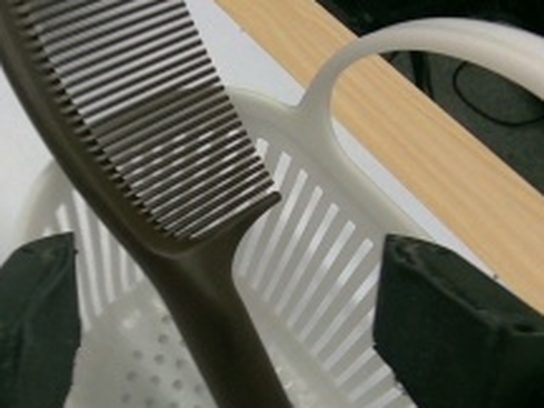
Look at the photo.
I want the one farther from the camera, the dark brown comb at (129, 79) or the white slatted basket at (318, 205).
the white slatted basket
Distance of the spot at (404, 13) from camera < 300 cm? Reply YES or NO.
YES
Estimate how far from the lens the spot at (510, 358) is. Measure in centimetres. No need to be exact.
around 7 cm
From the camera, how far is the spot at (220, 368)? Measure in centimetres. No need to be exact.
around 11 cm
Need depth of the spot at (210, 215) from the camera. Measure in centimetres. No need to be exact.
around 11 cm
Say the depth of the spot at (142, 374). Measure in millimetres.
around 185 mm
